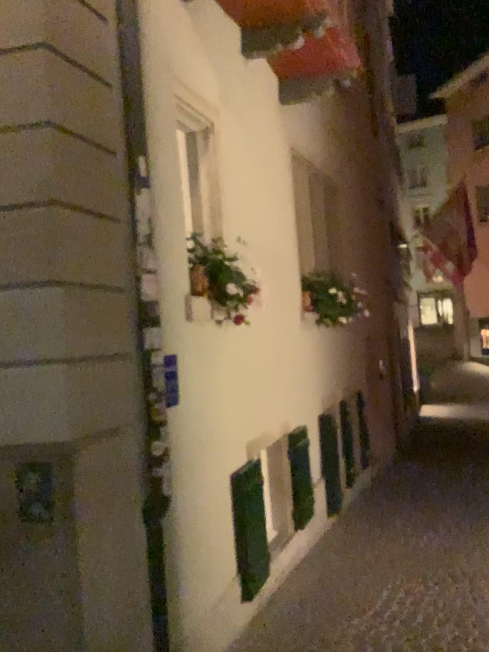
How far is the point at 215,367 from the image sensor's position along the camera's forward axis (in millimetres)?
4852

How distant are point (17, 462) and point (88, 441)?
32cm

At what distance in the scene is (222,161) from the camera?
494cm

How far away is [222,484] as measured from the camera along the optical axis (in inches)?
195

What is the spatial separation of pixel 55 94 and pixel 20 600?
2041 millimetres

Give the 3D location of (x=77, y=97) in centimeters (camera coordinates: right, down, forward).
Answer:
(-70, -96, 321)

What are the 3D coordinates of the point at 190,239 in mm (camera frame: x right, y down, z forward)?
(-318, -510, 4496)

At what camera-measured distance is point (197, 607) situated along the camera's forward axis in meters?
4.53

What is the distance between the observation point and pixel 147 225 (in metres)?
4.06

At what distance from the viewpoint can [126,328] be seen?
355 cm

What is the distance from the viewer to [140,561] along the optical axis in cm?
329

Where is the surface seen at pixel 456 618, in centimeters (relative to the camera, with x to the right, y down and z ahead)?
(132, 182, 474)

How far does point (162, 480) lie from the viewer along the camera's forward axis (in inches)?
149

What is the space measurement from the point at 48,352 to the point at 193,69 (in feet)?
7.82

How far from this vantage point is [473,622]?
4668 millimetres
